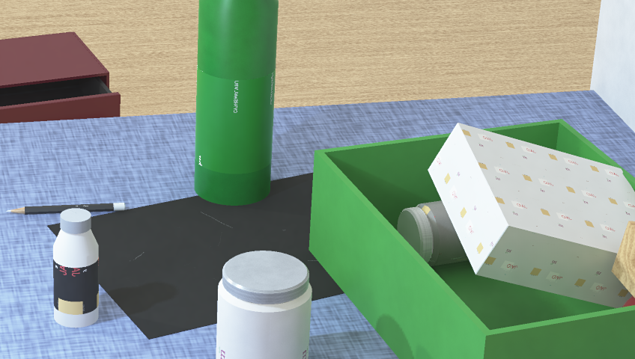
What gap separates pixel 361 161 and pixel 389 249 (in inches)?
7.73

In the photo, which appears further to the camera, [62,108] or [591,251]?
[62,108]

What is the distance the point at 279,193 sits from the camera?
6.984 ft

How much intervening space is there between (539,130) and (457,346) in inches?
17.21

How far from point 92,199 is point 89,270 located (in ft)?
0.944

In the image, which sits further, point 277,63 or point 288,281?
point 277,63

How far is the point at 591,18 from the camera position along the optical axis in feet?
16.825

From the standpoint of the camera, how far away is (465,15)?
5.098m

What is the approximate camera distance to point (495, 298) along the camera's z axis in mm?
1925

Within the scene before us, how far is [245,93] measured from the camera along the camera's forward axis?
2.036 metres

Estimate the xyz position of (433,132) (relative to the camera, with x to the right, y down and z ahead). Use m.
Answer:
(0.145, -0.060, 2.308)

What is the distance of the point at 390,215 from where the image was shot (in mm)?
2020

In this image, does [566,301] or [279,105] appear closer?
[566,301]

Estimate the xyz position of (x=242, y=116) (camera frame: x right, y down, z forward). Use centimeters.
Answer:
(-8.4, -7.0, 204.7)

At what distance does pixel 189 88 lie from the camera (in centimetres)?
453.9

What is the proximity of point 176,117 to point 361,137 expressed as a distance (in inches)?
9.21

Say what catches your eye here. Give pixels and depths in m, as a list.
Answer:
- pencil [62,207]: 2.051 m
- jar [263,307]: 1.712 m

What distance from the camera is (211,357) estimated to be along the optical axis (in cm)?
179.9
